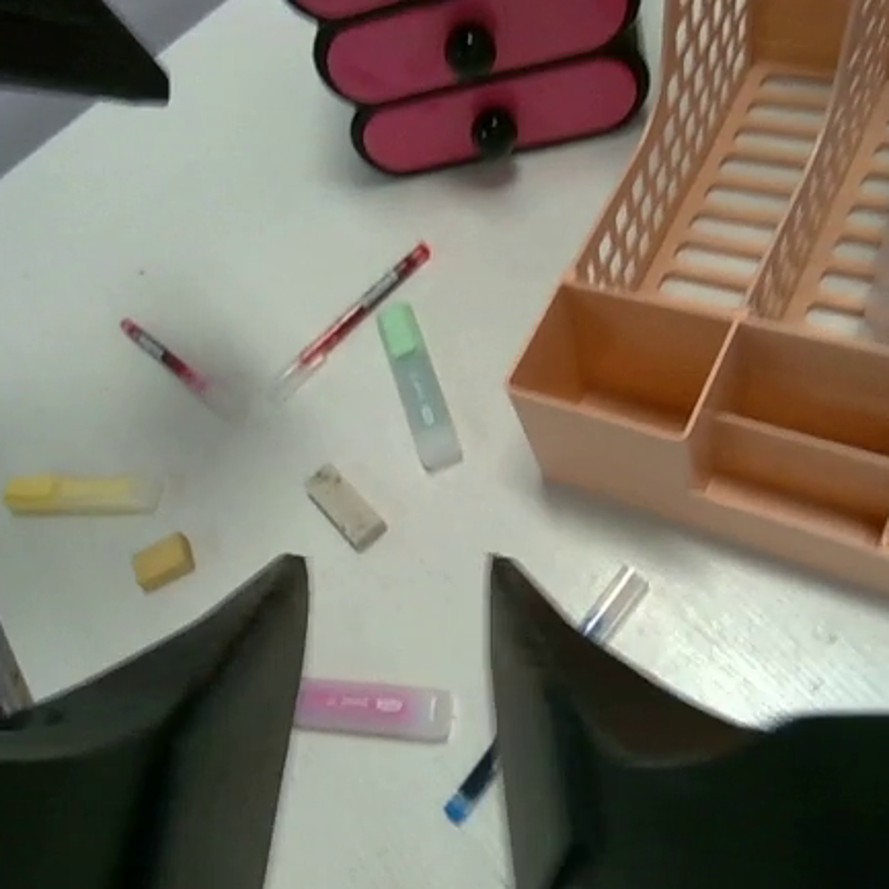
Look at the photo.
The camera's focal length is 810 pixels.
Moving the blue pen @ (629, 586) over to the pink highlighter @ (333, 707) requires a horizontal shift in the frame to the left.
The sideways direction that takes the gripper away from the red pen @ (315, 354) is right.
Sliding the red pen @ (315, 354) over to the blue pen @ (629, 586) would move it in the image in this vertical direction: down.
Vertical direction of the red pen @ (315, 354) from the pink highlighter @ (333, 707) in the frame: up
